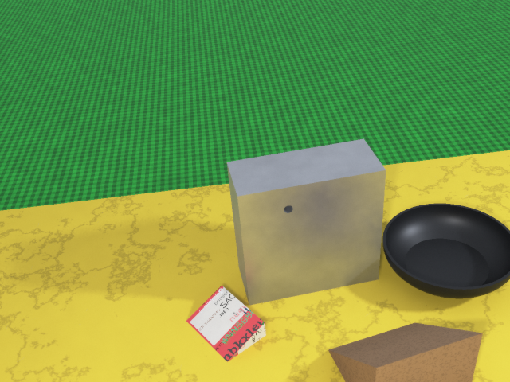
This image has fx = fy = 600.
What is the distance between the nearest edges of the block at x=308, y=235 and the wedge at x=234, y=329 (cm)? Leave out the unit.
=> 1.3
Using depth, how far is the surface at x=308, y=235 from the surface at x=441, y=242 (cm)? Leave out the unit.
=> 18.2
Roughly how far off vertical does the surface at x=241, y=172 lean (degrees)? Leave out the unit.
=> 90
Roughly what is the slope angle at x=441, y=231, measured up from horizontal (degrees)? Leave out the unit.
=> 35
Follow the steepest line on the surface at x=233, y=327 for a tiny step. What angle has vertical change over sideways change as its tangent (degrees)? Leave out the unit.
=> 21
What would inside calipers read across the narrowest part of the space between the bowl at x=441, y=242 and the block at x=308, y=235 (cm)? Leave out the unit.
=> 0.7
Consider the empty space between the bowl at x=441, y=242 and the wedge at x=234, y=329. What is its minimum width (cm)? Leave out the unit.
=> 14.6
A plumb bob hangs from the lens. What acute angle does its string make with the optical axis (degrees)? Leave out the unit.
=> 55
